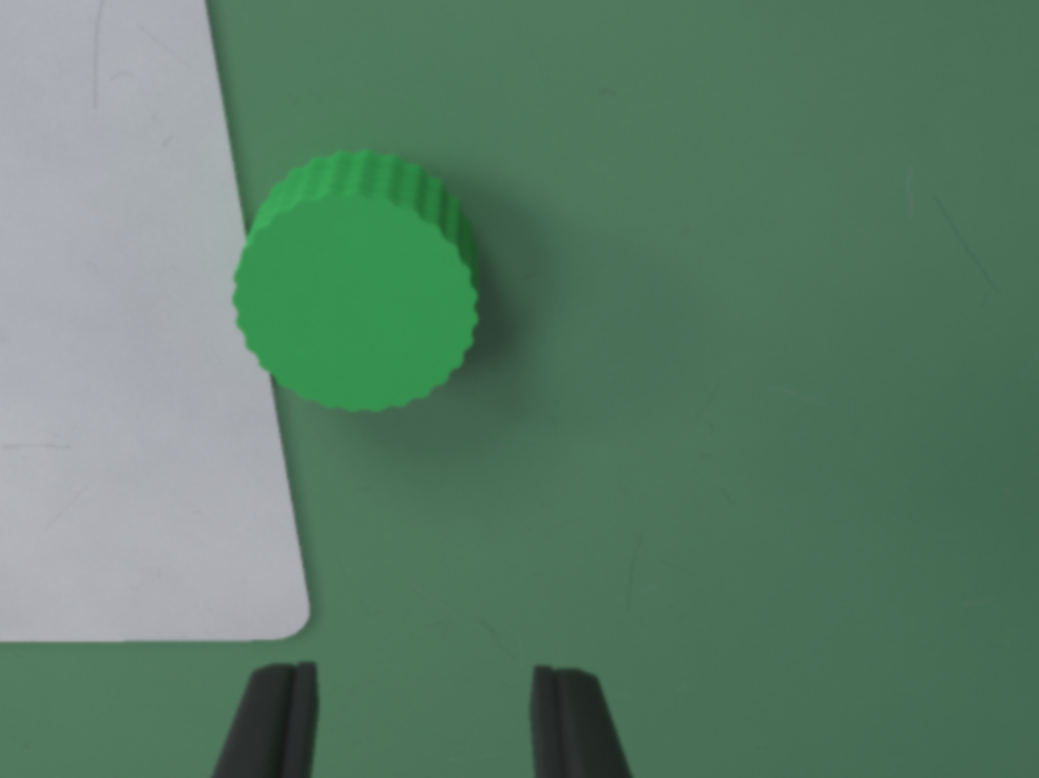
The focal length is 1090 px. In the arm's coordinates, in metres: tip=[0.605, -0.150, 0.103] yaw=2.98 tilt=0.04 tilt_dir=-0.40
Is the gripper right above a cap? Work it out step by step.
Cap: pixel (359, 281)
Where the gripper would land: (448, 330)
Error right in the picture: about -0.016 m
Error up in the picture: about 0.010 m
Picture right, in the arm's axes = (cos(yaw), sin(yaw)) = (cos(2.98), sin(2.98)) = (-0.987, 0.161)
Picture up, in the arm's axes = (-sin(yaw), cos(yaw)) = (-0.161, -0.987)
Move = error right * picture right + error up * picture up = -0.016 * (-0.987, 0.161) + 0.010 * (-0.161, -0.987) = (0.014, -0.012) m
Target = tip + move = (0.605, -0.150) + (0.014, -0.012) = (0.619, -0.162) m
Distance to move = sqrt(0.014^2 + (-0.012)^2) = 0.018 m
Lined up (within 0.02 m)? 0.018 < 0.02, so yes
